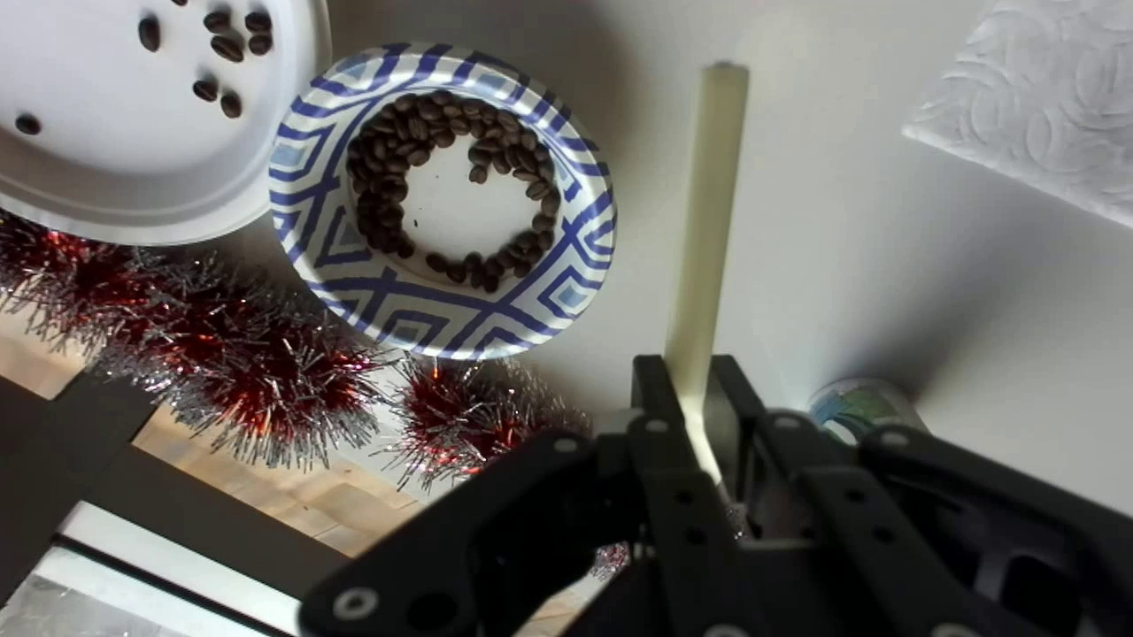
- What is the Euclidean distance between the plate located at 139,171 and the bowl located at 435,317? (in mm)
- 152mm
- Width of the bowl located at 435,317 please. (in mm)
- 145mm
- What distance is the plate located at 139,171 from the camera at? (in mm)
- 305mm
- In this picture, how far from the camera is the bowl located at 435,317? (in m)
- 0.328m
